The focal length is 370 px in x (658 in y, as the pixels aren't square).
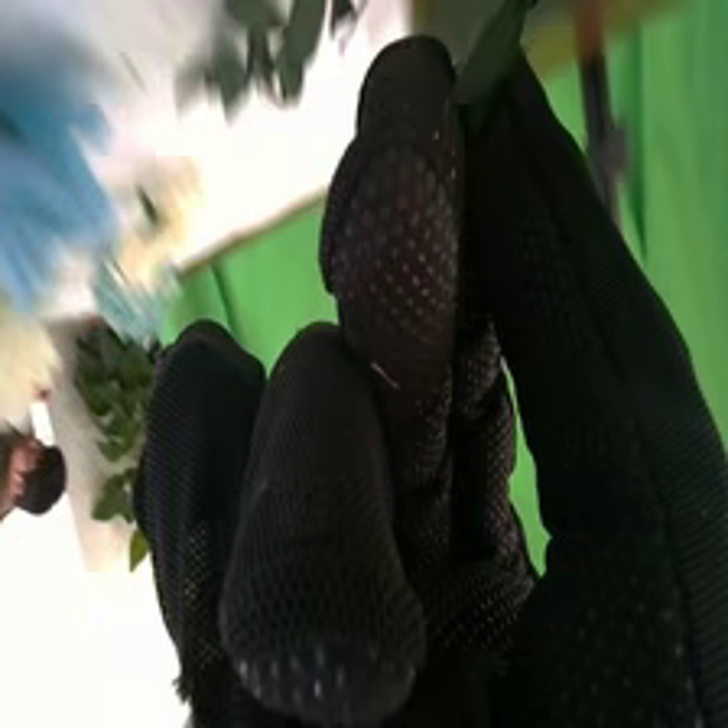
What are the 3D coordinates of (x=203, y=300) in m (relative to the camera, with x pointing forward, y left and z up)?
(1.305, 0.586, 0.122)

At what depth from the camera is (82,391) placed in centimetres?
246.0

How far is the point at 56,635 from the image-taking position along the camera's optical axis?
241.5cm

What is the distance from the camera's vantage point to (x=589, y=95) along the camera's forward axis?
0.340m

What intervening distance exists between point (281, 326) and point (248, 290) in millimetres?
148

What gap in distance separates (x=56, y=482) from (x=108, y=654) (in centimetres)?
106.5

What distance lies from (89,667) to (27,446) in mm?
1180

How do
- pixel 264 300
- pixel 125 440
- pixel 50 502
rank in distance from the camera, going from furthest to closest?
pixel 125 440 > pixel 50 502 > pixel 264 300

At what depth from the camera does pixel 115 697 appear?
253.7 centimetres

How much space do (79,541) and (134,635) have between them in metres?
0.523

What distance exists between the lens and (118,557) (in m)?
2.549

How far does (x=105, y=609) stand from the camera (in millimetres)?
2505

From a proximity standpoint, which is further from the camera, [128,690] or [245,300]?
[128,690]

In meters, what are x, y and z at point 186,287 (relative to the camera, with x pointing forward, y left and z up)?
(1.297, 0.641, 0.147)

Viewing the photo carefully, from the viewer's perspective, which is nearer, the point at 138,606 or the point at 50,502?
the point at 50,502

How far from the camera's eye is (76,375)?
8.026 ft

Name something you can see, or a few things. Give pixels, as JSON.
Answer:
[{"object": "green leaf", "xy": [492, 53]}]

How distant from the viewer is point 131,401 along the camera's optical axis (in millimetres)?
2545
